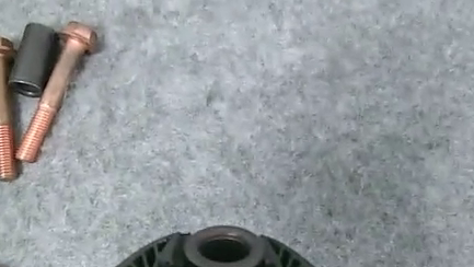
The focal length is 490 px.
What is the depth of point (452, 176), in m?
0.230
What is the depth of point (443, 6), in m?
0.256
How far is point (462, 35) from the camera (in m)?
0.250
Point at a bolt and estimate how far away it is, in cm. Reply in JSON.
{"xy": [79, 37], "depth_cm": 25.2}
